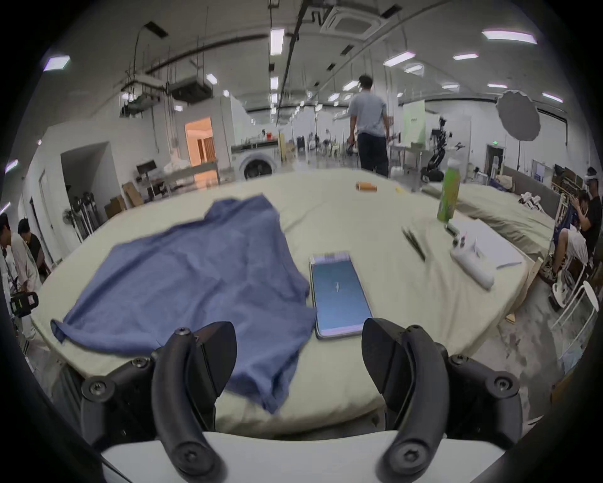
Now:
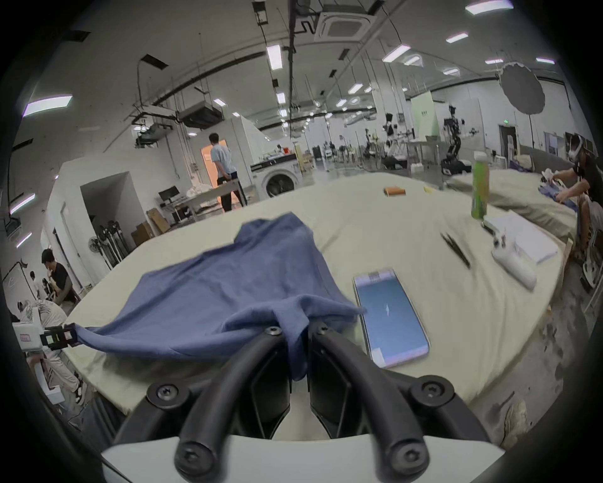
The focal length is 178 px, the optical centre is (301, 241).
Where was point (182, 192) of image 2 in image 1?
[159, 167]
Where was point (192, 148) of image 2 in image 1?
[175, 122]
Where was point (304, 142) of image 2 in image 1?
[289, 130]
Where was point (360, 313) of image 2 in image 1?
[312, 288]
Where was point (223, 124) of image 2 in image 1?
[211, 101]
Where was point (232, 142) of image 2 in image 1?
[217, 121]
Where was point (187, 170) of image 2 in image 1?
[168, 144]
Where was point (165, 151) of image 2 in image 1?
[148, 123]
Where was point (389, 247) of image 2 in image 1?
[349, 235]
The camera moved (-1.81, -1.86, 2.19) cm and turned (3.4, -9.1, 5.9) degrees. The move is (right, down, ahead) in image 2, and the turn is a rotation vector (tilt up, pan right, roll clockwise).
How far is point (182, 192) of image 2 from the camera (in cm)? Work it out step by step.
Same point in image 1: (159, 167)
Lens distortion: too large to triangulate
Estimated depth ≈ 580.3 cm
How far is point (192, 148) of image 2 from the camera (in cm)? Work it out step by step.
Same point in image 1: (175, 122)
Lens distortion: too large to triangulate
Estimated depth ≈ 580.0 cm
